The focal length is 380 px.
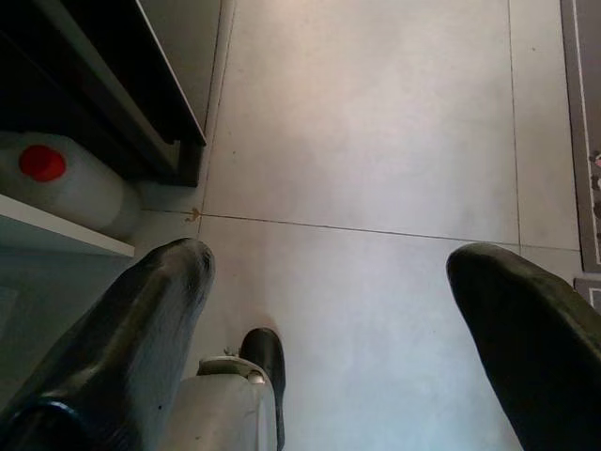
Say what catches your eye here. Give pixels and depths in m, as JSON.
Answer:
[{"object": "red cap", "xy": [42, 163], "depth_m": 0.444}]

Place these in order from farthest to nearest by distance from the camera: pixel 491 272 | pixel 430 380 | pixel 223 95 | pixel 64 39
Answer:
pixel 223 95, pixel 430 380, pixel 64 39, pixel 491 272

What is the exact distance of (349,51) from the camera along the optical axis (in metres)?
0.757

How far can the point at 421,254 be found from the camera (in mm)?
677

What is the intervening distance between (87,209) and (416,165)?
1.822 ft

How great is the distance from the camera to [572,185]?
0.724 m

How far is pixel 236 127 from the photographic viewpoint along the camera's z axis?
2.344ft

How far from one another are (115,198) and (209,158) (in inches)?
7.28

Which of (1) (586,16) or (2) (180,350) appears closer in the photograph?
(2) (180,350)

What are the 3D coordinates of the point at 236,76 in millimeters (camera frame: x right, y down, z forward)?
(-124, -281, 735)

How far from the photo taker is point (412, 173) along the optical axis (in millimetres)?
708

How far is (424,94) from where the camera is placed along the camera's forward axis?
2.439ft

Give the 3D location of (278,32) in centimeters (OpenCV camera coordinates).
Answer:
(-4.3, -38.0, 76.1)

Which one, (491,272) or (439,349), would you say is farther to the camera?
(439,349)

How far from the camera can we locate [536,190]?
717 millimetres

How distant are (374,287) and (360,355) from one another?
0.118m

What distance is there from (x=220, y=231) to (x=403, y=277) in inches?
13.21

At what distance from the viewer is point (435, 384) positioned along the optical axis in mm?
635
